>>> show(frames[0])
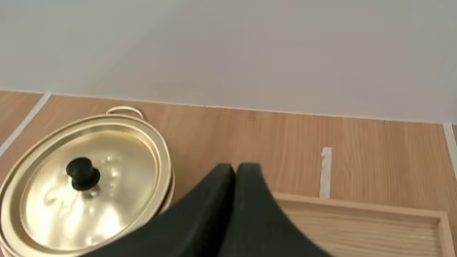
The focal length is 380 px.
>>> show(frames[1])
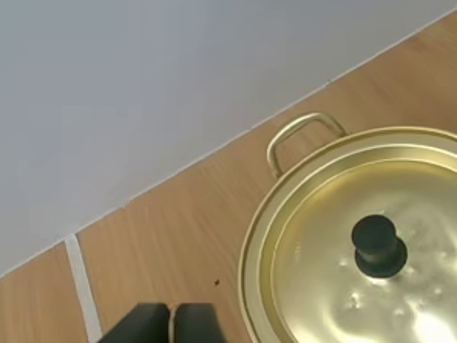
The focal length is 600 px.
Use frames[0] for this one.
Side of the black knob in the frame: left.
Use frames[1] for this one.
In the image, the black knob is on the right.
